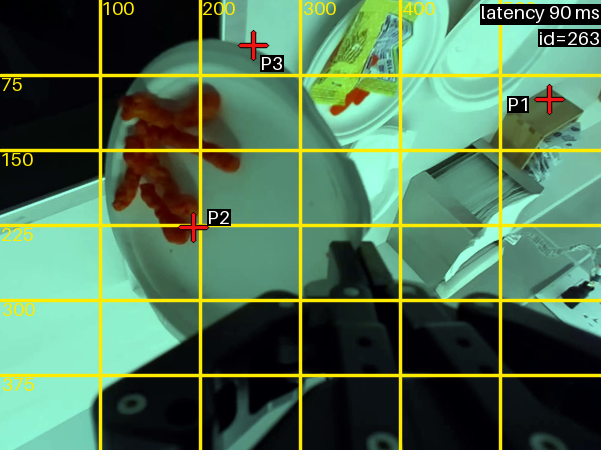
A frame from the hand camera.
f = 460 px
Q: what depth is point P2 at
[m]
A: 0.210
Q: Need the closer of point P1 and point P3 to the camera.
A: point P3
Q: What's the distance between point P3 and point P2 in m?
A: 0.150
